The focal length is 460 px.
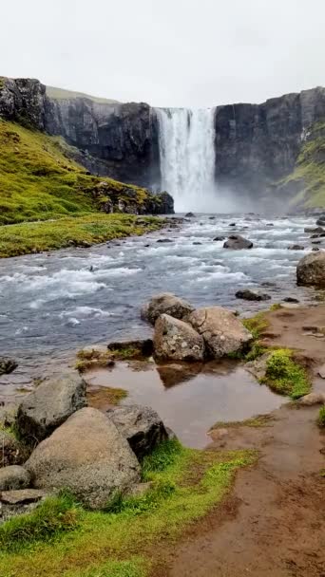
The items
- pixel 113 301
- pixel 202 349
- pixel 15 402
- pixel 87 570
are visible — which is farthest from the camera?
pixel 113 301

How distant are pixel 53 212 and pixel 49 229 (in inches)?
883

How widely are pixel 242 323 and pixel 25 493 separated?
13769 millimetres

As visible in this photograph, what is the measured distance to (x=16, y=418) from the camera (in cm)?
1112

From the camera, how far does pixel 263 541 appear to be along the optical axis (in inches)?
284

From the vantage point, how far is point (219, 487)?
8.81 metres

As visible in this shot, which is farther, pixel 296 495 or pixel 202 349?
pixel 202 349

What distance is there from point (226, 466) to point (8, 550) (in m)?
4.56

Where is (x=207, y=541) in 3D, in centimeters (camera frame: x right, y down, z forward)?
(72, 405, 729)

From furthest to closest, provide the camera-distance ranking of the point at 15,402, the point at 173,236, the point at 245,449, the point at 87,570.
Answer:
the point at 173,236
the point at 15,402
the point at 245,449
the point at 87,570

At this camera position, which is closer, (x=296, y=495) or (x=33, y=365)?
(x=296, y=495)

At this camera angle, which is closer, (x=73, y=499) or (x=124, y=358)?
(x=73, y=499)

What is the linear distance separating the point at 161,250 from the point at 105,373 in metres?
32.4

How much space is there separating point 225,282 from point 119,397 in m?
18.7

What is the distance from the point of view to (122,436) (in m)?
9.53

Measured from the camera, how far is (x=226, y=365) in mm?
16062

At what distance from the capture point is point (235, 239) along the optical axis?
47906 mm

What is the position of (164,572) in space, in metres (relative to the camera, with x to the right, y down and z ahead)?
(0.03, 4.12, 6.59)

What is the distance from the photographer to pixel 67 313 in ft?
79.8

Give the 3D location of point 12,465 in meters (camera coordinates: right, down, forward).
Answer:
(-2.94, 3.49, 8.96)

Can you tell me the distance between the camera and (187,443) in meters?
11.1

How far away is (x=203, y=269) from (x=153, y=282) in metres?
5.32

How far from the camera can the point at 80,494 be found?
8.16 metres
